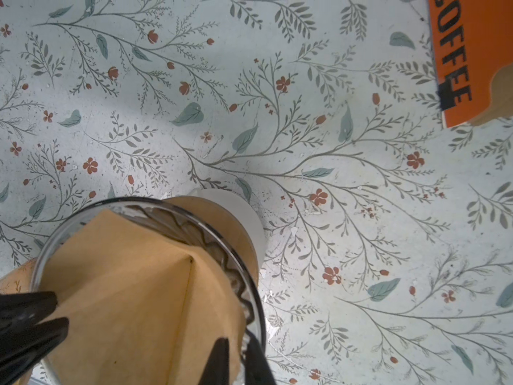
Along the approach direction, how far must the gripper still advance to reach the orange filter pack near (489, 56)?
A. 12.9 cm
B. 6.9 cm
A. 12.9 cm
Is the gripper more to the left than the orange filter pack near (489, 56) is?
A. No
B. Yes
B. Yes
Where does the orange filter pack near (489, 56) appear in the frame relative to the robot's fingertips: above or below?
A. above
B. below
A. above
